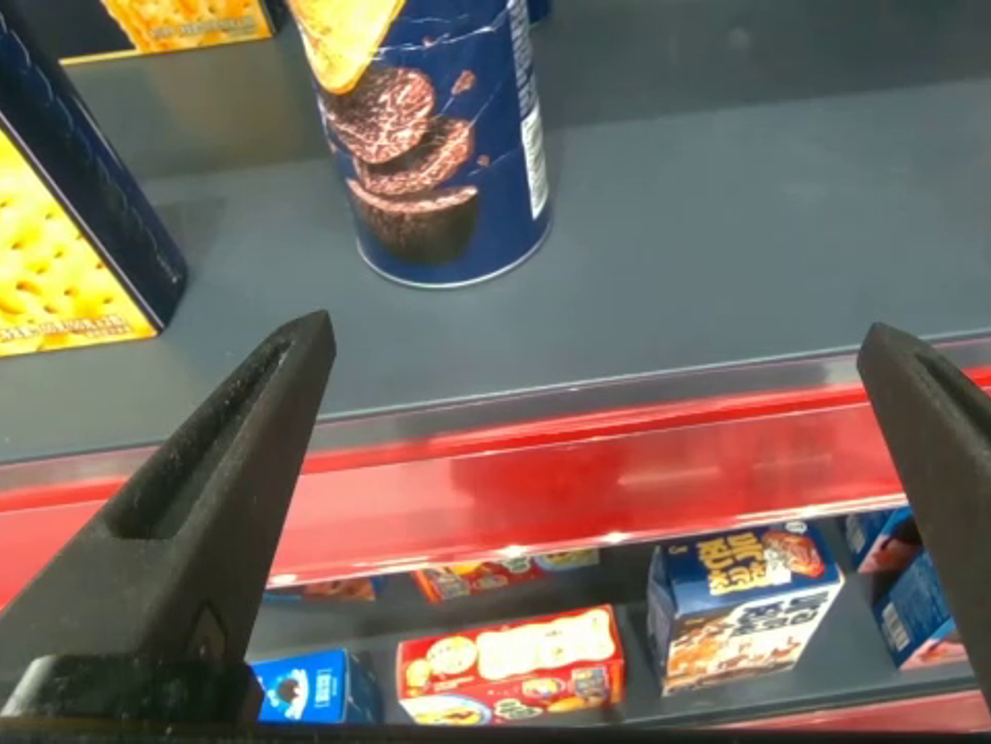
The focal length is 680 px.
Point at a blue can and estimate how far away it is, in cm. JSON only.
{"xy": [422, 63], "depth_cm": 16.2}
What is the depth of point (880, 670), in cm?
50.3
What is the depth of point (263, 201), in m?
0.25
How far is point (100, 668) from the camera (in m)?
0.07
